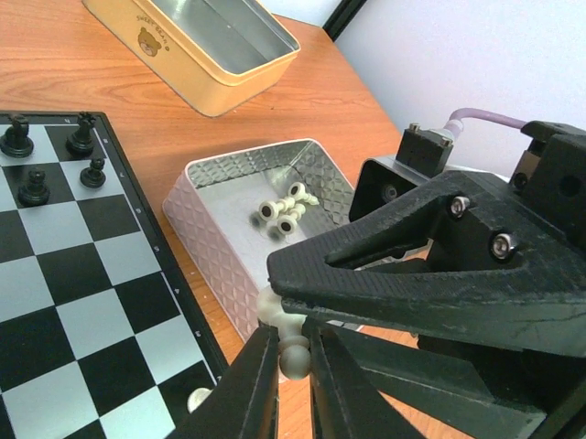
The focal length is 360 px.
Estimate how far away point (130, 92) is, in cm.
33.1
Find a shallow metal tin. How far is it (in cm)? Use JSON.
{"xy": [204, 209], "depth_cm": 24.7}
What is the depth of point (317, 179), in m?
0.391
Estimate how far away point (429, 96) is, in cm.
67.4
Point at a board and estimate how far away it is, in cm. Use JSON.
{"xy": [108, 345], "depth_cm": 19.9}
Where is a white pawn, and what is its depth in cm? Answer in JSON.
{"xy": [298, 191], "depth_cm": 36.2}
